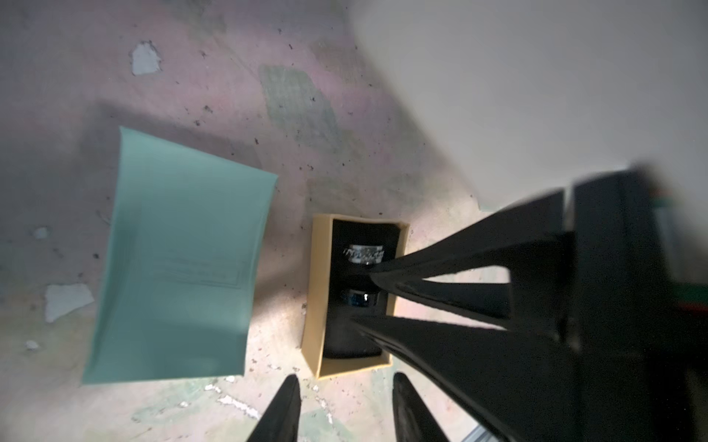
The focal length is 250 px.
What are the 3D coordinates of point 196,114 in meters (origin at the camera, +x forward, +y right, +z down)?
(0.105, -0.064, -0.049)

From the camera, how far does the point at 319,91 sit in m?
0.128

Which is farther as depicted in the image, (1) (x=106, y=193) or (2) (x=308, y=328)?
(2) (x=308, y=328)

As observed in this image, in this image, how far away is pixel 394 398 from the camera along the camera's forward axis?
0.300 ft

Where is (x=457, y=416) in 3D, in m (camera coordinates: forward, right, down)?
(0.222, 0.101, 0.151)

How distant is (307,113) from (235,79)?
34mm

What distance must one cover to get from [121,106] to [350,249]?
110 mm

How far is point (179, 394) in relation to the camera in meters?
0.116

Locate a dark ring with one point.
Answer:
(360,298)

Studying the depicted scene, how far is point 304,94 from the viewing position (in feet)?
0.408

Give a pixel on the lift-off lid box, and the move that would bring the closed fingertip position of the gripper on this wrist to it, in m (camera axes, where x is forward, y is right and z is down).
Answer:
[318,298], offset (0.033, -0.015, -0.021)

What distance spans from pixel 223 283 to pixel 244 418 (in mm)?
84

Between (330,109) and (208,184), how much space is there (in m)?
0.075

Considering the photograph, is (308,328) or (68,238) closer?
(68,238)

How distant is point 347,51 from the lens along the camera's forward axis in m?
0.132

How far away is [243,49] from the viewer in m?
0.110

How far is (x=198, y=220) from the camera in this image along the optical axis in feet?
0.284

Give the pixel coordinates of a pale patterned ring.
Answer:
(365,254)

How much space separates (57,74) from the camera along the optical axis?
8.6 cm
